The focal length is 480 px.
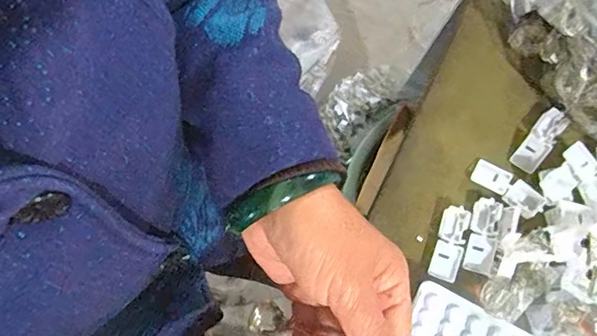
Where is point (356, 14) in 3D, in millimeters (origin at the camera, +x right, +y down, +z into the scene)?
(145, -383, 1206)

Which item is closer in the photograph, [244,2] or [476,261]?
[244,2]

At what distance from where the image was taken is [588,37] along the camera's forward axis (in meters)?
0.355

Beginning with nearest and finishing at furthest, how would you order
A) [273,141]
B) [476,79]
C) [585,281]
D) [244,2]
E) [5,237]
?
[5,237] < [273,141] < [244,2] < [585,281] < [476,79]

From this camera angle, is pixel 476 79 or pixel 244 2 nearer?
pixel 244 2

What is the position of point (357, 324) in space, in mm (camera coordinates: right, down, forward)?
(29, 77, 236)

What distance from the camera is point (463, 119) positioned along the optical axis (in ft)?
1.277

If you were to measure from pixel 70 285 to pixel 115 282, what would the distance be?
0.025m

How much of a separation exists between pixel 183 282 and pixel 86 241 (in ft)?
0.572

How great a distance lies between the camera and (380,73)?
1.080 m

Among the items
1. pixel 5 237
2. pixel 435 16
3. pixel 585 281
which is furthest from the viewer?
pixel 435 16

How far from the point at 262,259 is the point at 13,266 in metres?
0.127

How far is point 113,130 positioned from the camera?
22.2 centimetres

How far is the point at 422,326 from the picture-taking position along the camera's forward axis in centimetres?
33.3

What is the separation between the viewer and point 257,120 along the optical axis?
24.6cm

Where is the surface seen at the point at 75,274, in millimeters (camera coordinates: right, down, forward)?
(-109, 52, 228)

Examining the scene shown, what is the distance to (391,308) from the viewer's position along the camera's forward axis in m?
0.259

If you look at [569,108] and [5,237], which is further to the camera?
[569,108]

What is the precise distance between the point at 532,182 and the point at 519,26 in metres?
0.125

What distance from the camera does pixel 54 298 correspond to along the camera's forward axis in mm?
227

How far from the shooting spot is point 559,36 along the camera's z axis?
1.207 ft

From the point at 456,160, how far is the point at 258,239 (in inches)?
7.62

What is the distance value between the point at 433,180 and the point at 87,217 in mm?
261
